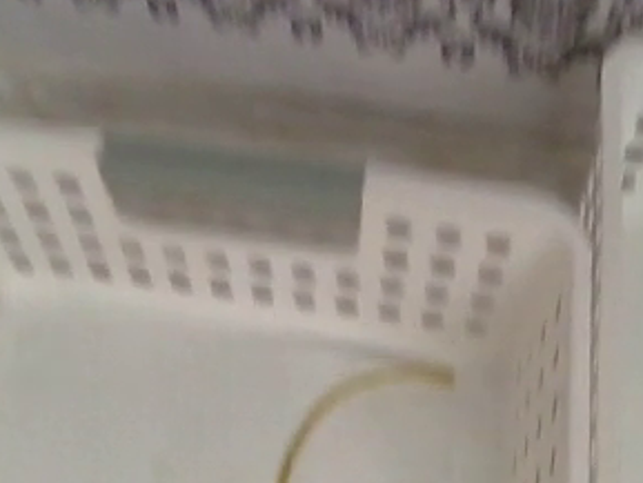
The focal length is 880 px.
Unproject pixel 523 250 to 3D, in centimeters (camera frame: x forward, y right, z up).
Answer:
(25.6, 5.9, -0.3)

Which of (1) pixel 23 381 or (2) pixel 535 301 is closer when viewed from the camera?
(2) pixel 535 301

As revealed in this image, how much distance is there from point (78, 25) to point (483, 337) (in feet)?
0.704

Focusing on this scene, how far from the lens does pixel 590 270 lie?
9.43 inches

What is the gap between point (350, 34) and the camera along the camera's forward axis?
1.119 feet

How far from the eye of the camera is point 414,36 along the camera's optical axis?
33.5cm

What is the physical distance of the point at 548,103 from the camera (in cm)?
34.6

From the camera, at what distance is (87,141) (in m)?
0.263

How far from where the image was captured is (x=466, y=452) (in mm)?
289

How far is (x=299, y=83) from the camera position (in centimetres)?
36.9

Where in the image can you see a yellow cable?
(350, 392)

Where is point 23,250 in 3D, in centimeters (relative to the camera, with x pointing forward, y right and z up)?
(30.4, -10.4, -0.3)

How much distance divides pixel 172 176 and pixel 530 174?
0.529 feet

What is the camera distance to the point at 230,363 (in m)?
0.308

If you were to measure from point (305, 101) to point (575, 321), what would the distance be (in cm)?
18.2

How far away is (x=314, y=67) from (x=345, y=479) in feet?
0.548

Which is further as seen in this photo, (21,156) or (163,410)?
(163,410)

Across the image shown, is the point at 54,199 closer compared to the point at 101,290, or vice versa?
the point at 54,199
